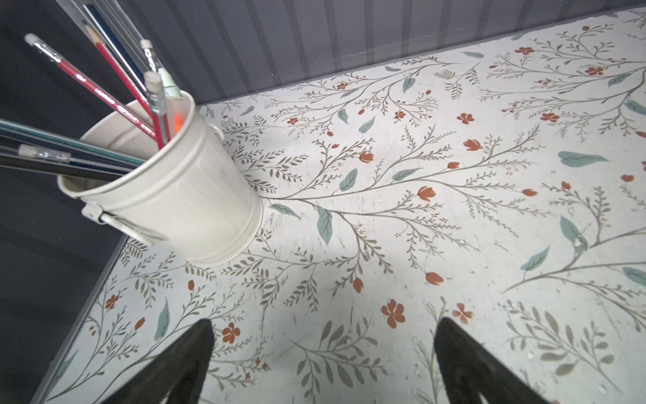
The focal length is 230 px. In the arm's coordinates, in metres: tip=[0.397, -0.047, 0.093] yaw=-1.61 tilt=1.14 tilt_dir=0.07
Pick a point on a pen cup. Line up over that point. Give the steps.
Pen cup: pixel (185, 201)
Where the gripper would land: (348, 354)
Offset right in the picture ≈ -0.099 m
Offset up in the picture ≈ 0.080 m
Picture right, in the arm's axes = (cos(yaw), sin(yaw)) = (cos(-1.61), sin(-1.61)) = (-0.039, -0.999)
Picture up, in the arm's axes = (-sin(yaw), cos(yaw)) = (0.999, -0.039)
Move = offset right × picture right + offset up × picture up = -0.099 × (-0.039, -0.999) + 0.080 × (0.999, -0.039) = (0.084, 0.096) m
New position = tip + move = (0.397, -0.047) + (0.084, 0.096) = (0.481, 0.049) m
Distance to move = √(0.084² + 0.096²) = 0.128 m
Lined up already (within 0.02 m)? 0.128 ≥ 0.02, so no
